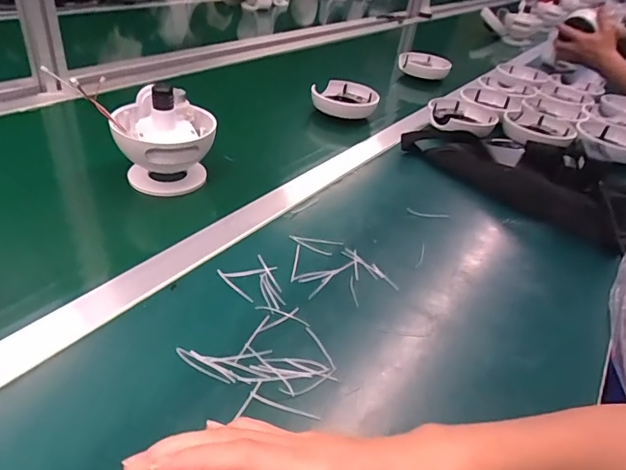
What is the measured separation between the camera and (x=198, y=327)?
1.228 feet

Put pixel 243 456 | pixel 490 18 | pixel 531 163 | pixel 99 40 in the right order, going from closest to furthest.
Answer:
pixel 243 456 → pixel 531 163 → pixel 99 40 → pixel 490 18

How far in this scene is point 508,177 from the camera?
0.643 metres

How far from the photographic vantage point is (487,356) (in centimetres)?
38.9

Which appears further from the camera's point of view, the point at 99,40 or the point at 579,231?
the point at 99,40

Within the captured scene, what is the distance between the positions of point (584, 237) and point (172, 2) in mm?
1440

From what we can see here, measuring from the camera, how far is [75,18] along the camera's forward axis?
1311 mm

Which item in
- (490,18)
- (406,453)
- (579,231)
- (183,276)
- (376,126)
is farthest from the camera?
(490,18)

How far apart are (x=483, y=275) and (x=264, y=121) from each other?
28.54 inches

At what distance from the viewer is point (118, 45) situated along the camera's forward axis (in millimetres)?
1483

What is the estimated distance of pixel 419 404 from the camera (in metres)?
0.353

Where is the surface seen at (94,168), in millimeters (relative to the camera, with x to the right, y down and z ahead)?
(-409, -125, 835)

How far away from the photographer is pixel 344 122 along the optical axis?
0.783 metres

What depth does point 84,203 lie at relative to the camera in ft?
2.914

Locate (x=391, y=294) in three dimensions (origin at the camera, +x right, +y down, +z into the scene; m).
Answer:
(0.077, 0.058, 0.444)

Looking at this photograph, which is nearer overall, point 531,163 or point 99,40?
point 531,163

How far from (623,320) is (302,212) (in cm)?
33.6

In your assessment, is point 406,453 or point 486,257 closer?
point 406,453

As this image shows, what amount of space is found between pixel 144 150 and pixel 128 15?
116.1cm

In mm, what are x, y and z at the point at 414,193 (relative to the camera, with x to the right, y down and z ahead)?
(134, -56, 602)

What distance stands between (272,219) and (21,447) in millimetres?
312

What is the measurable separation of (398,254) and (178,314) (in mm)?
245

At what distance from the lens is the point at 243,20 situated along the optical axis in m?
1.550
